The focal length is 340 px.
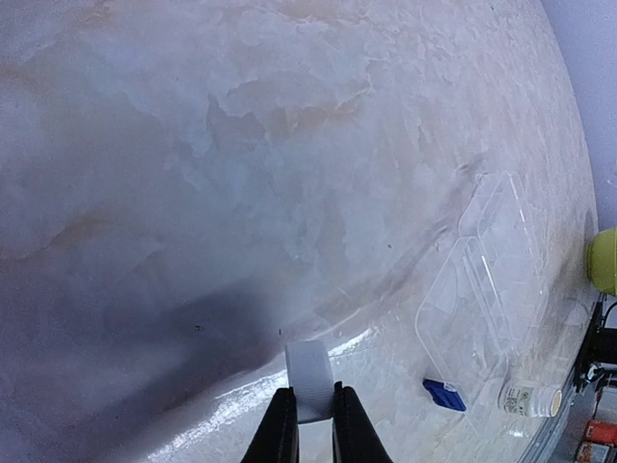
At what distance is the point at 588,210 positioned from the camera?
1.396 feet

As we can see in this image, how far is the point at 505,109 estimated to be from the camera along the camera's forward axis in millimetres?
238

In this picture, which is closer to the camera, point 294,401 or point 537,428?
point 294,401

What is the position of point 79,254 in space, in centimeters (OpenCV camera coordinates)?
(-6.8, 0.6, 8.5)

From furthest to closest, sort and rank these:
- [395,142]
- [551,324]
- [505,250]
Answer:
1. [551,324]
2. [505,250]
3. [395,142]

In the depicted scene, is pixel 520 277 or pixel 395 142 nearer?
pixel 395 142

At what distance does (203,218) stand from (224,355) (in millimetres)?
47

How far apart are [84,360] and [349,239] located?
0.354ft

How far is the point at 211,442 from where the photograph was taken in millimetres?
103

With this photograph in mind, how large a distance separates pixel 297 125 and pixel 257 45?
3.6cm

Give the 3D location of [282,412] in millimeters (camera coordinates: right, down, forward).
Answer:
(-7, 45, 77)

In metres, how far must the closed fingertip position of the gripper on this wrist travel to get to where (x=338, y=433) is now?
0.03

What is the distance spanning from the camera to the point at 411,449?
162 mm

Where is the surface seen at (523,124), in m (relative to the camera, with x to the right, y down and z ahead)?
(0.197, -0.098, 0.260)

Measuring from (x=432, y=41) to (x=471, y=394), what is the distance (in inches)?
9.22

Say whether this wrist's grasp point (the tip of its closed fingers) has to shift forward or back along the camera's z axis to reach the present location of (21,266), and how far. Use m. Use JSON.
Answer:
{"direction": "back", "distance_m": 0.020}

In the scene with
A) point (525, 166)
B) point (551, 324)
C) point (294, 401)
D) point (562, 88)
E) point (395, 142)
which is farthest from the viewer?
point (562, 88)

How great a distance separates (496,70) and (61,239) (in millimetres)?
310

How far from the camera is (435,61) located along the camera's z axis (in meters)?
0.18

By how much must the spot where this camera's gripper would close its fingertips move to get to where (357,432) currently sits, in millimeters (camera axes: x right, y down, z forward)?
(9, -5, -27)

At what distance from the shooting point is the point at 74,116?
8.4 centimetres

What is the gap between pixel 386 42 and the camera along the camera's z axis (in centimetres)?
15.9

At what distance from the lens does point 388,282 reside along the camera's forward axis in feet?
0.50

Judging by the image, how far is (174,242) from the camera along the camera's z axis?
10.2cm

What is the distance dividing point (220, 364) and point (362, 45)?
15.3 cm

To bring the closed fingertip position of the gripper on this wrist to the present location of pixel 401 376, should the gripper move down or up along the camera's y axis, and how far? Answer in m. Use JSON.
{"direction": "down", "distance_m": 0.021}

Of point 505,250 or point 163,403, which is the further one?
point 505,250
